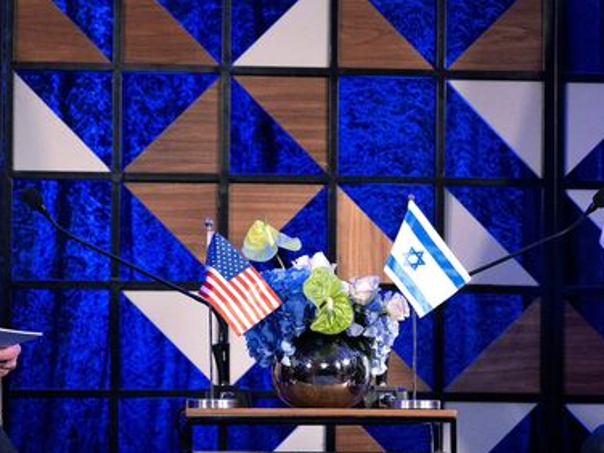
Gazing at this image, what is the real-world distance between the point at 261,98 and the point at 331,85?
222mm

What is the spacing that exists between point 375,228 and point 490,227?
1.17ft

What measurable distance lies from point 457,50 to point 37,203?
2227 mm

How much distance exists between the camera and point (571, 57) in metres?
9.55

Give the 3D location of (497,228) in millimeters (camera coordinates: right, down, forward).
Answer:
(601, 7, 9498)

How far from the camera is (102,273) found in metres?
9.36

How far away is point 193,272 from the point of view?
370 inches

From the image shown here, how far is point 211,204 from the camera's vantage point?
9419 mm

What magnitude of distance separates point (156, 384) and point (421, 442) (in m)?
0.82

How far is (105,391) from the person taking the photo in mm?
9332

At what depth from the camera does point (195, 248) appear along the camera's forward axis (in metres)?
9.41

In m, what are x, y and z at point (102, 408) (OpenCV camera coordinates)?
(-0.60, 0.55, 9.32)

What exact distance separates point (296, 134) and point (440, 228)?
53 cm

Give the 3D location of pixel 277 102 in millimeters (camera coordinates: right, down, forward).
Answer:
(-77, -383, 9510)

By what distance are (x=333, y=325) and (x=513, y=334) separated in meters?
1.97

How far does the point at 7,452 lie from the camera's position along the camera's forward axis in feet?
18.3

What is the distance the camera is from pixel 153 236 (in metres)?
9.39

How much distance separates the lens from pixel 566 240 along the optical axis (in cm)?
951
